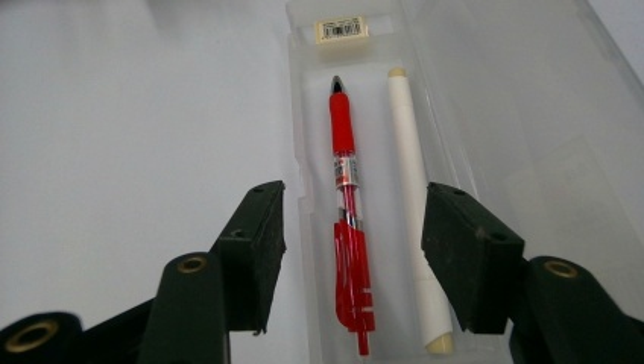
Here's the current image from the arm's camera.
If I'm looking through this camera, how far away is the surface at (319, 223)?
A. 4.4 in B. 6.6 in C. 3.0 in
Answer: B
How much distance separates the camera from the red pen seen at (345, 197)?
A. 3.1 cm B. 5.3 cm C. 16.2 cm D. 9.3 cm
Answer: C
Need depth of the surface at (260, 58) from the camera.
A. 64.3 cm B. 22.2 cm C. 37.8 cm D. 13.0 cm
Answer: B
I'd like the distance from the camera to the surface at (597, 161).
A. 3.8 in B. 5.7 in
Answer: A
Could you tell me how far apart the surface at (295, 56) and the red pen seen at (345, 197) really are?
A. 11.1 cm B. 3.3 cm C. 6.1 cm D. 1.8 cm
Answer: A
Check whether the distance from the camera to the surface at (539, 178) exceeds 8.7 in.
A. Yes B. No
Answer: B
